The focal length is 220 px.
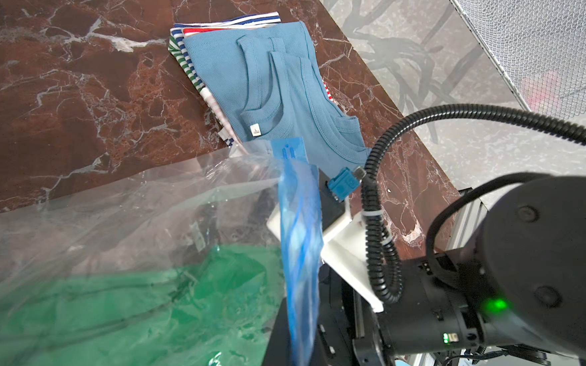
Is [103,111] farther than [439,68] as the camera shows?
No

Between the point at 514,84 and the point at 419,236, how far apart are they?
0.28 meters

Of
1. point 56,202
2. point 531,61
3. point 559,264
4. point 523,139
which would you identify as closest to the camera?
point 559,264

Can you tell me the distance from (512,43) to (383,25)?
25.3 cm

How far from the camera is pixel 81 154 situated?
0.802 feet

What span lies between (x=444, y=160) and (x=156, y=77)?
2.198 feet

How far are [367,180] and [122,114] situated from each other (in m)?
0.30

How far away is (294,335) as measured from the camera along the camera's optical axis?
70 mm

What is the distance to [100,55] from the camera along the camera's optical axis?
0.918 feet

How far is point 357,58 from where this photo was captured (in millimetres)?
530

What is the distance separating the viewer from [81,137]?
0.25 meters

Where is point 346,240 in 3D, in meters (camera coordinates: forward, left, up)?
(0.146, -0.035, -0.035)

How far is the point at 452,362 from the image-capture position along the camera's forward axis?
1.278 ft

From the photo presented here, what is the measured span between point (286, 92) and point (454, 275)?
0.29 metres

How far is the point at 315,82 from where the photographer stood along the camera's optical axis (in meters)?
0.39

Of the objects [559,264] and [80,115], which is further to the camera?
[80,115]

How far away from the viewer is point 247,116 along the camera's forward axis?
301 millimetres

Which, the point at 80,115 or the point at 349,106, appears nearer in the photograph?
the point at 80,115

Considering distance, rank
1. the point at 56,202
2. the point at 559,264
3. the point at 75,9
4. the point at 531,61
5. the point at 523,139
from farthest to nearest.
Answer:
the point at 523,139 > the point at 531,61 > the point at 75,9 > the point at 56,202 > the point at 559,264

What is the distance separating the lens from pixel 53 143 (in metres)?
0.24

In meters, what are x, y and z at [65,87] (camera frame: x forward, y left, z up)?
(0.254, 0.258, 0.102)

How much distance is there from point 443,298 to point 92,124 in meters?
0.37

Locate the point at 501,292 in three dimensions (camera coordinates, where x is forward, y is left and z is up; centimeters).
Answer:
(8.3, -7.8, -3.8)
